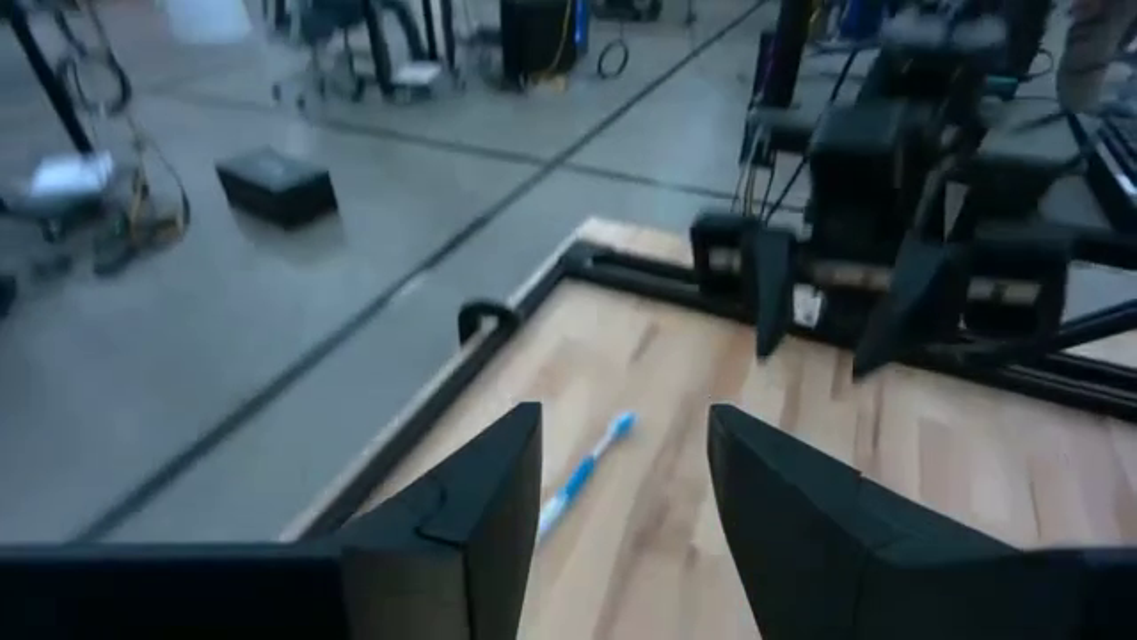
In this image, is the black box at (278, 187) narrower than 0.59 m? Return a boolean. True
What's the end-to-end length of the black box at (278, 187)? ~0.60 m
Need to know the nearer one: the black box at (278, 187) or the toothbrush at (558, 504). The toothbrush
